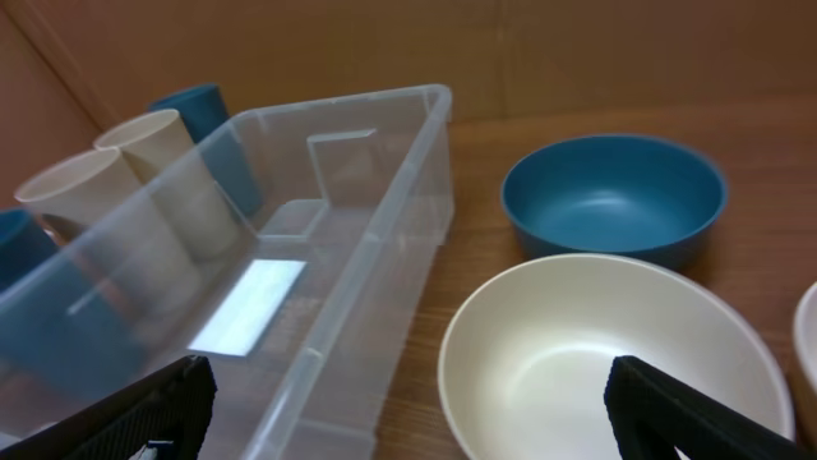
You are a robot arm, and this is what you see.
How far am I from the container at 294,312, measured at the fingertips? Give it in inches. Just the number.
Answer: 13.0
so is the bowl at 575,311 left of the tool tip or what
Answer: no
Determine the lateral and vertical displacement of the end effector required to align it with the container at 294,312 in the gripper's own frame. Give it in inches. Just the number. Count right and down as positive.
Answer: (-4.3, 6.7)
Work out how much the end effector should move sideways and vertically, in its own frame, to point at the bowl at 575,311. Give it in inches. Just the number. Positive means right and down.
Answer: (4.8, 4.2)
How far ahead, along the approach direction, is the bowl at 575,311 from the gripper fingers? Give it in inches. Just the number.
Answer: 6.9
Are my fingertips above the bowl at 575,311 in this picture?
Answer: no
